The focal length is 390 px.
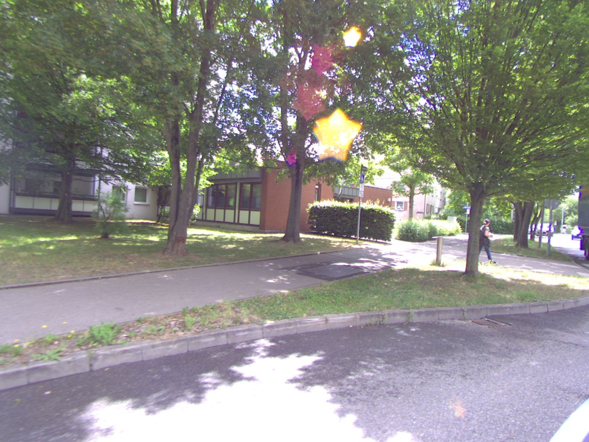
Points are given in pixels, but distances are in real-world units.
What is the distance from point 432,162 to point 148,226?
14.5 meters

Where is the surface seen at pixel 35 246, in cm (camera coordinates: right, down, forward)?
(-684, 66, 996)

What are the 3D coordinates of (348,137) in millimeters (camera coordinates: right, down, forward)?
(2328, -3497, 17346)

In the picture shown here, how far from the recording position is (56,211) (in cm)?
1920

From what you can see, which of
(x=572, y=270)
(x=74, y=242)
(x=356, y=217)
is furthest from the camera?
(x=356, y=217)

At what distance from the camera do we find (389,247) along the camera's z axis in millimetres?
16148

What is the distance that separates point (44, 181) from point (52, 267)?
2314 cm

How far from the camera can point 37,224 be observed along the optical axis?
655 inches

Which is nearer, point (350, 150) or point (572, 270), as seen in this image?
point (572, 270)

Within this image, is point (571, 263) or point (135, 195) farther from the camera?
point (135, 195)

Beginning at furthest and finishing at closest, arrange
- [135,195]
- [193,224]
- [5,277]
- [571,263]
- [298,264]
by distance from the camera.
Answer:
[135,195], [193,224], [571,263], [298,264], [5,277]

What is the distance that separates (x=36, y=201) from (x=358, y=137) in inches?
779

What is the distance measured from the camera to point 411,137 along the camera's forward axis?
9.02m

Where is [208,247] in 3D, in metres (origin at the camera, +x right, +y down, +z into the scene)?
(-2.88, 0.83, 12.90)

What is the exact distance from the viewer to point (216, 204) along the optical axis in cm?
2446

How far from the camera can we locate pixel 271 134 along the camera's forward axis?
395 inches

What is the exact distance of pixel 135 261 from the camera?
8.43m

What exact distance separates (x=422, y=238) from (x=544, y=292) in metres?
16.4

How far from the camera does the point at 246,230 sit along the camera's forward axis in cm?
1993

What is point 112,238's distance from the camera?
12936 millimetres

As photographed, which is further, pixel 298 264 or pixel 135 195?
pixel 135 195

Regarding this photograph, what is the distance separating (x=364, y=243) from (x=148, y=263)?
1046cm

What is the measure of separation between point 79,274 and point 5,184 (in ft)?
72.3
